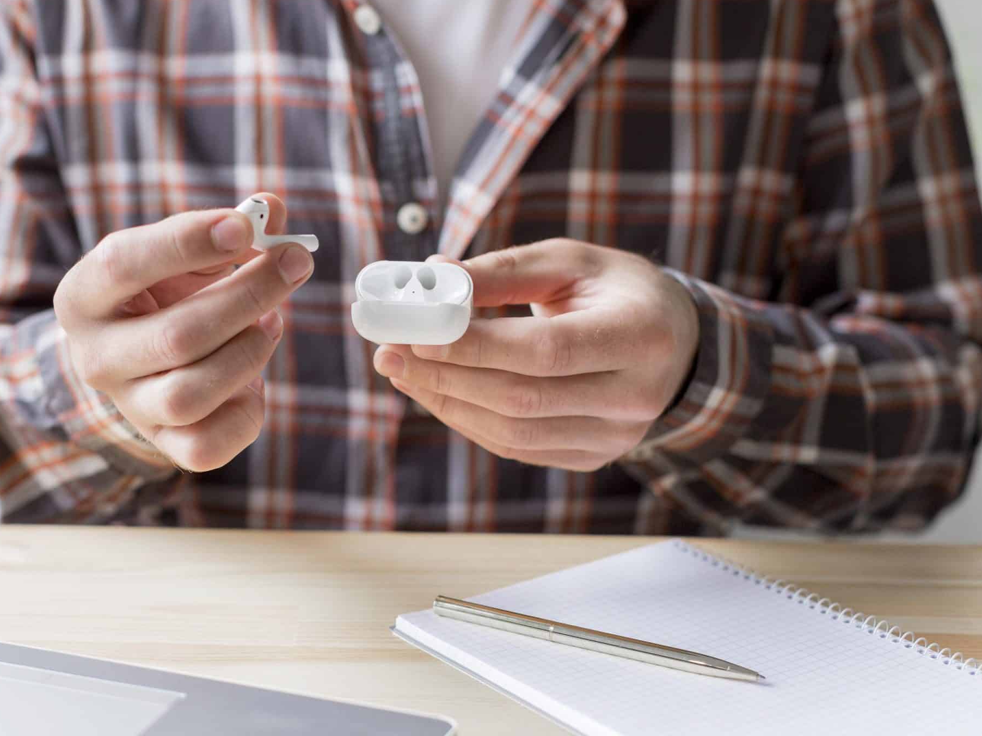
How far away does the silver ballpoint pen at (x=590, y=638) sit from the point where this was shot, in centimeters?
75.6
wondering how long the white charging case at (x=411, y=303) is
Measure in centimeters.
5.6
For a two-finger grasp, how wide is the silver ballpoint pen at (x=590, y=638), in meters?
0.008
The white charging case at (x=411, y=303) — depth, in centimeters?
78.3
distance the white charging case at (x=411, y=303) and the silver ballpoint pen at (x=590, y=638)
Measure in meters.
0.172
